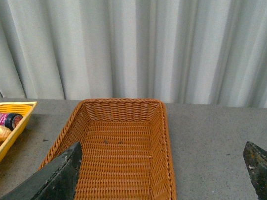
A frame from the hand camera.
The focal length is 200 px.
the spot at (x=264, y=171) distance to camera (centimeters) ... 8.0
the curtain @ (x=142, y=36) depth from viewpoint (centimeters) ... 60.0
the curtain @ (x=142, y=36) → the spot at (x=135, y=175) length (centimeters) ... 40.4
closest between the spot at (x=144, y=160) and the spot at (x=185, y=14) ... spot at (x=144, y=160)
nearer item, the spot at (x=141, y=82) vs the spot at (x=145, y=125) ... spot at (x=145, y=125)
camera range to the spot at (x=157, y=192) (centimeters) ... 35.3
the spot at (x=135, y=175) depth (centimeters) ... 40.4
